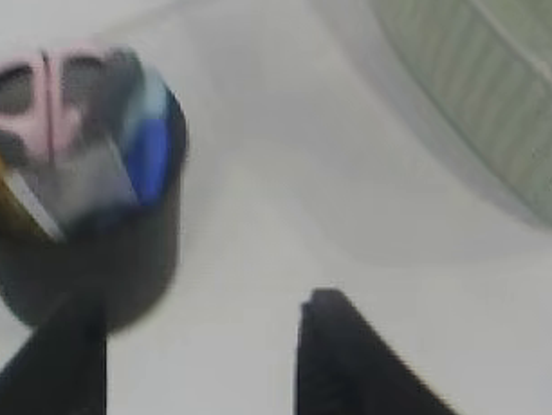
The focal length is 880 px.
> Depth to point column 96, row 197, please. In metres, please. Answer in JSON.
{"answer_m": 0.284}
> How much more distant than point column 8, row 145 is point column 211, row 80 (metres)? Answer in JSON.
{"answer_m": 0.143}
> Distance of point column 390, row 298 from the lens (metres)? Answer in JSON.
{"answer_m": 0.391}
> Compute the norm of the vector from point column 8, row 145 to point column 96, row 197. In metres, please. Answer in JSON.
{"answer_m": 0.038}
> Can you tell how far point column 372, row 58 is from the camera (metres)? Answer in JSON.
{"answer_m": 0.453}
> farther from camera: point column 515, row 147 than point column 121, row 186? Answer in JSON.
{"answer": true}
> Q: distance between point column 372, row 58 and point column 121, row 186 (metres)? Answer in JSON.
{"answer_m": 0.206}
